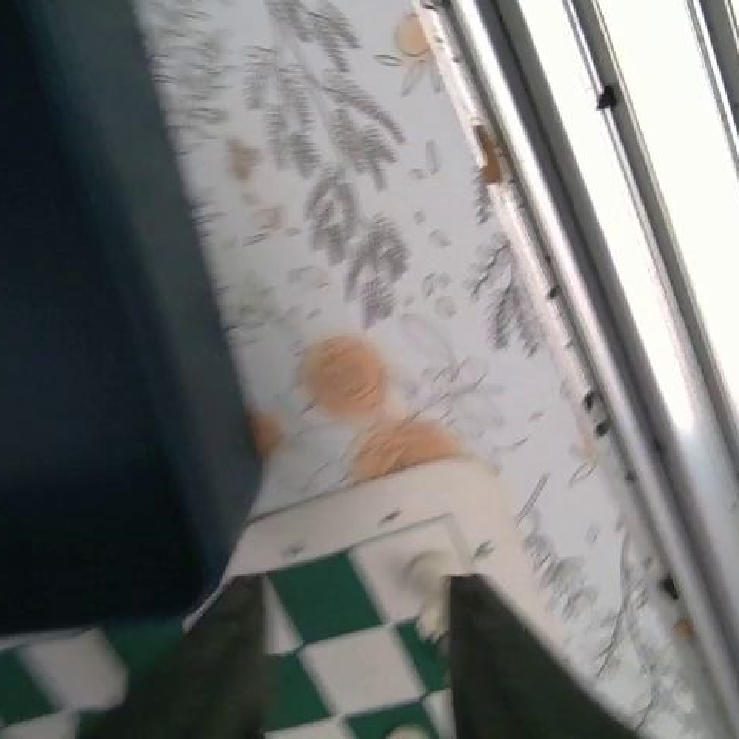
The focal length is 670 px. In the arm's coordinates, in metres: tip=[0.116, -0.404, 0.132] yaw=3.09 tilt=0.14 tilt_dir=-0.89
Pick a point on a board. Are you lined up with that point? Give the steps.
Board: pixel (333, 547)
Spot straight below the gripper: (390, 345)
Error right in the picture ≈ -0.020 m
Error up in the picture ≈ -0.076 m
Picture right, in the arm's axes = (cos(yaw), sin(yaw)) = (cos(3.09), sin(3.09)) = (-0.999, 0.052)
Picture up, in the arm's axes = (-sin(yaw), cos(yaw)) = (-0.052, -0.999)
Move = error right × picture right + error up × picture up = -0.020 × (-0.999, 0.052) + (-0.076) × (-0.052, -0.999) = (0.024, 0.075) m
New position = tip + move = (0.116, -0.404) + (0.024, 0.075) = (0.140, -0.329) m
Distance to move = √(0.024² + 0.075²) = 0.079 m
Lined up (within 0.02 m)? 0.079 ≥ 0.02, so no
